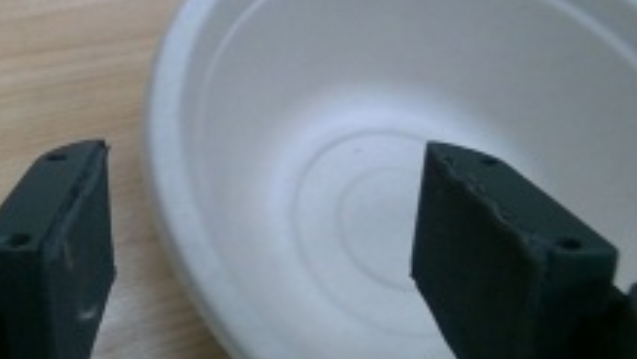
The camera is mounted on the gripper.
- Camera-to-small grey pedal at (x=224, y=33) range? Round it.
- The camera can't see the small grey pedal from here.
- Camera distance of the white disposable bowl at (x=530, y=97)? Round it.
- Relative to the camera, the white disposable bowl at (x=530, y=97) sits at a depth of 18cm.
- What's the camera's distance to the spot at pixel (x=550, y=59)? Round it.
- Seen from the camera, the spot at pixel (x=550, y=59) lies at a depth of 17cm.
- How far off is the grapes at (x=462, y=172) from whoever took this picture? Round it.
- I can't find the grapes in this picture.
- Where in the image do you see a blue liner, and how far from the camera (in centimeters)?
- I don't see any blue liner in this image.
- Say which is nearer to the lens: the spot at pixel (x=71, y=94) or the spot at pixel (x=173, y=106).
- Comparing how far the spot at pixel (x=71, y=94) and the spot at pixel (x=173, y=106) are from the camera, the nearer is the spot at pixel (x=173, y=106).
